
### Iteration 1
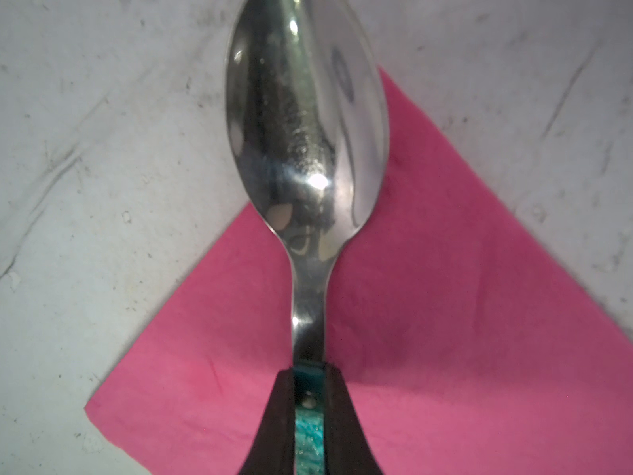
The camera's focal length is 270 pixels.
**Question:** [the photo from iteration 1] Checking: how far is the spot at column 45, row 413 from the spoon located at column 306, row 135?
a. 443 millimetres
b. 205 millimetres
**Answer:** b.

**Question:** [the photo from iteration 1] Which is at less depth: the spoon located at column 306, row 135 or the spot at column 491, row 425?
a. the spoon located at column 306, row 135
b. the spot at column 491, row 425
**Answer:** a.


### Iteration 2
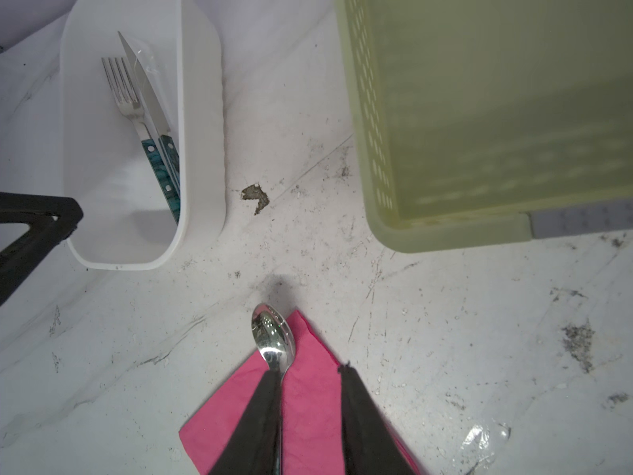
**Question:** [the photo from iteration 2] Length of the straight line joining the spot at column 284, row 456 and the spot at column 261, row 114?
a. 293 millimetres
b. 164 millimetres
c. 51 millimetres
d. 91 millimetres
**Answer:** a.

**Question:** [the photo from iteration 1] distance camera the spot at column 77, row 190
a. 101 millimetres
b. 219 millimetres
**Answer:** a.


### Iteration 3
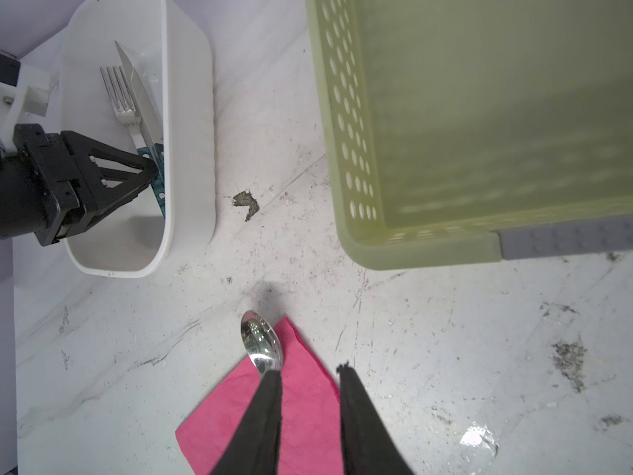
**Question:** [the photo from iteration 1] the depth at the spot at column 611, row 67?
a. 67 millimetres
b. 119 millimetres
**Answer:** a.

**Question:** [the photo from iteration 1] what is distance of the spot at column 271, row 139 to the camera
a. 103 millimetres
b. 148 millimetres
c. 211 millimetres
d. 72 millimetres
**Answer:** d.

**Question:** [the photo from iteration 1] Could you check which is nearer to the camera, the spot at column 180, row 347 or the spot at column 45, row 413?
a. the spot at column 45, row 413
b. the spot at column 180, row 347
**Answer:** b.

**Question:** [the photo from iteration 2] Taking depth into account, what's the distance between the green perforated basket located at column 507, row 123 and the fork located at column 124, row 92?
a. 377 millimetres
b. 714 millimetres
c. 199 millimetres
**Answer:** a.

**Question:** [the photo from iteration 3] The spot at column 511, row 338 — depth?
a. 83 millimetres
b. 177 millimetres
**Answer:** b.

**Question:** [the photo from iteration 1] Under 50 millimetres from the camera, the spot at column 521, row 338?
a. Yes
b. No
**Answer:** b.

